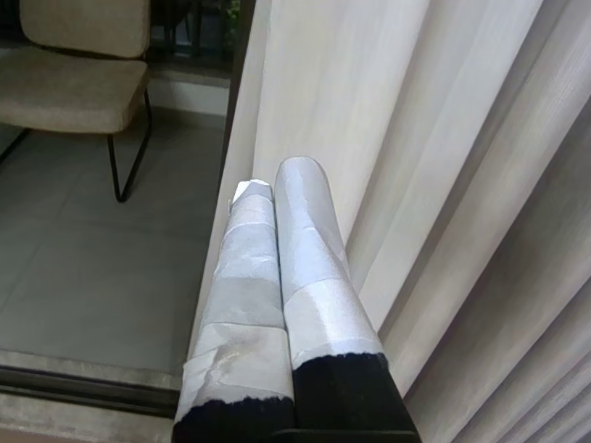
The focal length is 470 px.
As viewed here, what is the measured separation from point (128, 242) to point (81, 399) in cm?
62.9

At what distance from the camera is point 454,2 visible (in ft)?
1.148

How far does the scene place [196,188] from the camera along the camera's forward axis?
1921mm

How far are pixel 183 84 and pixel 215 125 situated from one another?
0.253 m

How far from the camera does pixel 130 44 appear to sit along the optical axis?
188.8cm

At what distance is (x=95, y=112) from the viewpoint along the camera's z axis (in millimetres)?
1544

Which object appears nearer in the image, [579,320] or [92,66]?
[579,320]

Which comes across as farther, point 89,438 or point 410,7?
point 89,438

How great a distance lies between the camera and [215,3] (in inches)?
80.39

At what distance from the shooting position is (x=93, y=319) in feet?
4.559

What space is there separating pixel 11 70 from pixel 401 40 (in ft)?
5.923

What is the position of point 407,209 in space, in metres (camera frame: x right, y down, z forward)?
(0.100, -0.010, 0.438)

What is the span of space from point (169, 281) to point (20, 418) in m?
0.610

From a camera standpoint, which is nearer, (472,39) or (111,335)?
(472,39)

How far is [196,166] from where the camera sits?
2.035 meters

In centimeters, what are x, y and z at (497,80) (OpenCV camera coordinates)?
(14.4, -10.1, 35.4)

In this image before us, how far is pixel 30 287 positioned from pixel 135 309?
0.359 m

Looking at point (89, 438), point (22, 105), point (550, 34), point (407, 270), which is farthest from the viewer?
point (22, 105)

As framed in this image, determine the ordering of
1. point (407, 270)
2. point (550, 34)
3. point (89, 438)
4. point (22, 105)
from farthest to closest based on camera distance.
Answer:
point (22, 105)
point (89, 438)
point (407, 270)
point (550, 34)

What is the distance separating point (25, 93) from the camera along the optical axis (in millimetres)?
1560

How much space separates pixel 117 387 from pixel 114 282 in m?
0.410

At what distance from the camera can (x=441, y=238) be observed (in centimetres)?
44.7

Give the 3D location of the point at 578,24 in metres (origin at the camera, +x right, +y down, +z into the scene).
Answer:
(0.184, -0.129, 0.326)
